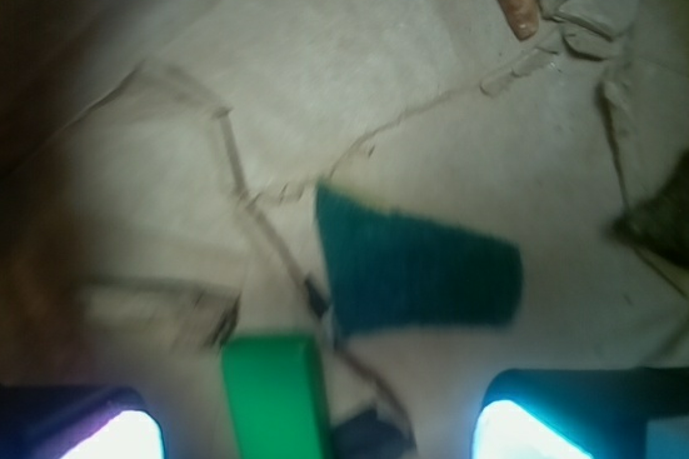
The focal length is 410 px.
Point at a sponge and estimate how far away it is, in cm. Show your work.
Location: (420, 274)
Opposite edges: (326, 262), (516, 248)
Size in the image = √((516 - 326)² + (262 - 248)²) = 191 px
Actual size ≈ 4.8 cm
Distance = focal length × actual size / size in the image = 410 × 4.8 / 191 = 10.3 cm
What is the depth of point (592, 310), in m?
0.12
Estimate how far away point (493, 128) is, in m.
0.12
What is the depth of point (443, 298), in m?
0.11
